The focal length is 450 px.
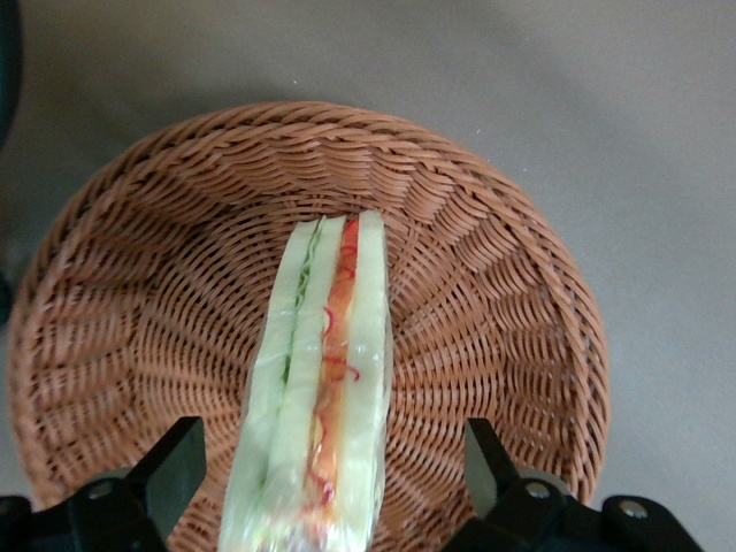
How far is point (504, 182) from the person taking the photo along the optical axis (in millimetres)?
194

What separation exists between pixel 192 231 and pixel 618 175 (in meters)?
0.234

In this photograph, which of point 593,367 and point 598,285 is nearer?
point 593,367

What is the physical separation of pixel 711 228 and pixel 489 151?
0.132m

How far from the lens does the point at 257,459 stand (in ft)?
0.503

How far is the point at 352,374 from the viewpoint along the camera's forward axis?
0.168 m

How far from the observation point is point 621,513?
95 mm

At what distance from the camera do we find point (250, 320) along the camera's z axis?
24.9cm

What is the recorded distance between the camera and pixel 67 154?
9.75 inches

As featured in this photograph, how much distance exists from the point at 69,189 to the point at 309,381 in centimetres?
19.2

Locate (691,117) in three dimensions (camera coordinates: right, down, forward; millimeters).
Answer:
(171, -87, 236)

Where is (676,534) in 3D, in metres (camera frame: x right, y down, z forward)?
(0.062, 0.051, 0.090)

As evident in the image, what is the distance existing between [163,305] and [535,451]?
0.217 m

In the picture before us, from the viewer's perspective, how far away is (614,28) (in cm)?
23.0

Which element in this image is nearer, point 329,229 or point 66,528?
point 66,528

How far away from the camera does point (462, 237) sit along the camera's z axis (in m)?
0.227
